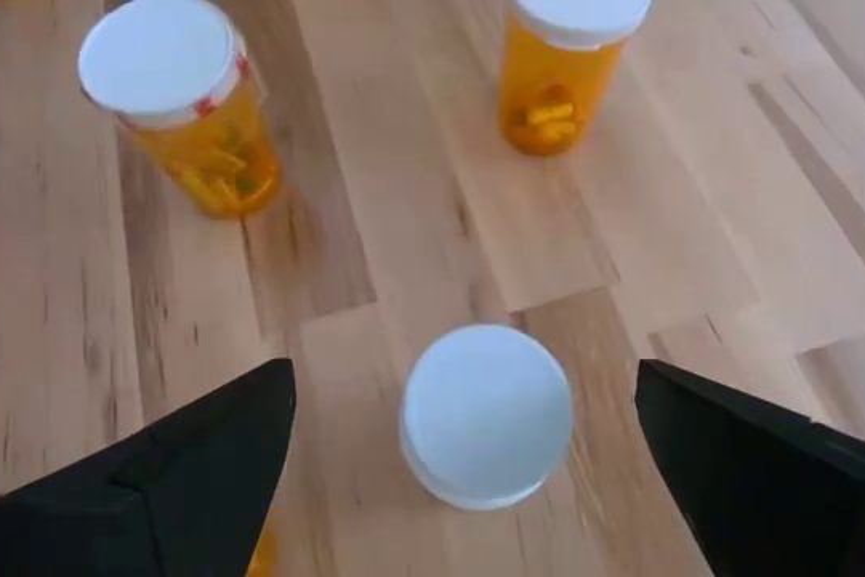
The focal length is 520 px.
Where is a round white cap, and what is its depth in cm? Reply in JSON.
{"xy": [164, 58], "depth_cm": 14.8}
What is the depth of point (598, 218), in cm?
20.1
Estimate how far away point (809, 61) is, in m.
0.228
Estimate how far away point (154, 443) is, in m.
0.070
